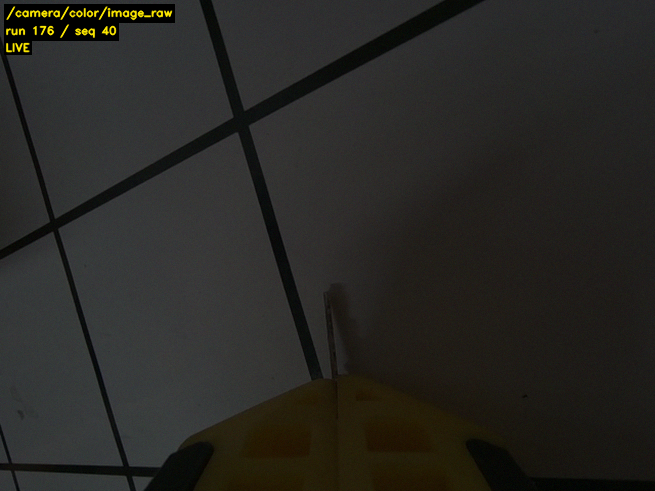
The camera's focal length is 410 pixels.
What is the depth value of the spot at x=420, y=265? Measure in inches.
3.5 inches
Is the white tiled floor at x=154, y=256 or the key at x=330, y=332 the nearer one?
The key
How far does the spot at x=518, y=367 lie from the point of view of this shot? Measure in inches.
3.3 inches
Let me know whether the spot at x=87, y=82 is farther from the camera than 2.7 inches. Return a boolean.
True
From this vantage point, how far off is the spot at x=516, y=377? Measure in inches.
3.3 inches
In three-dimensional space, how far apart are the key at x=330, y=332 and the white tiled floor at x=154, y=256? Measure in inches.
2.6 inches
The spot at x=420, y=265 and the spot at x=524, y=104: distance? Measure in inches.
1.5 inches
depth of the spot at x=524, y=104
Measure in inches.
3.0 inches
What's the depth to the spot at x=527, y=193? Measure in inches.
3.1 inches
